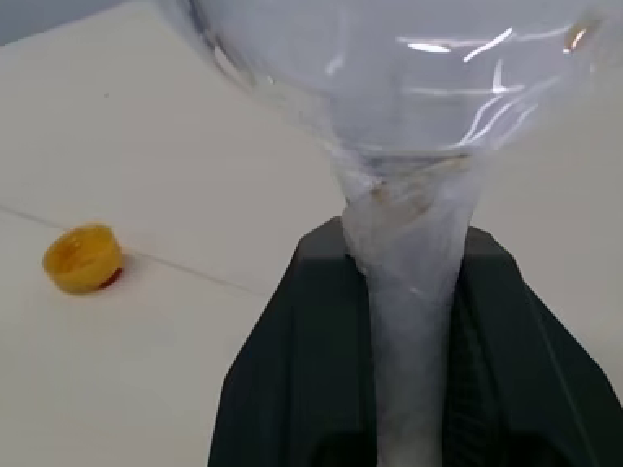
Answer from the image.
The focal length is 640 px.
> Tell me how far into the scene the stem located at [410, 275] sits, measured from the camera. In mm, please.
73
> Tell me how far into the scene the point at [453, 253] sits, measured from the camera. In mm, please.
74
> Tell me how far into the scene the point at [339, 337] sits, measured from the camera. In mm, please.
66
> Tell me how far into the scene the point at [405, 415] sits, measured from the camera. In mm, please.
77
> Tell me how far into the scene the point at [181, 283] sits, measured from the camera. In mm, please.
295
